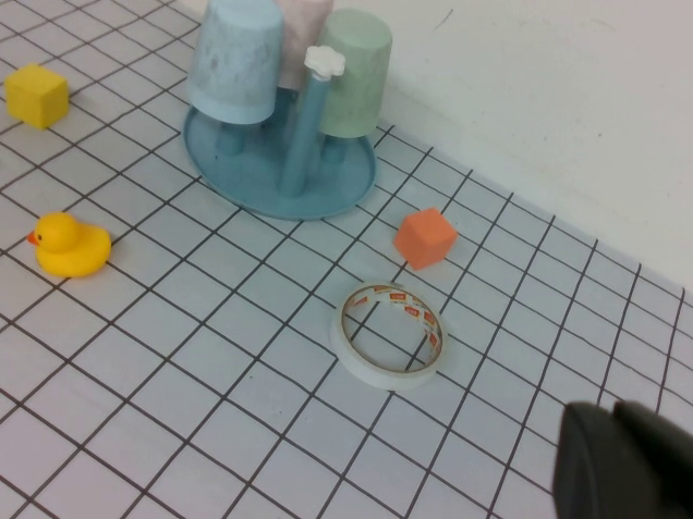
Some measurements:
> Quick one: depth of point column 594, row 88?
61.0 cm
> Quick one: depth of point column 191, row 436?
43.0 cm
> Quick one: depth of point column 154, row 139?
59.8 cm
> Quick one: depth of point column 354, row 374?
49.8 cm
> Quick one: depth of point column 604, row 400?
55.8 cm
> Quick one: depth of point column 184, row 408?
44.2 cm
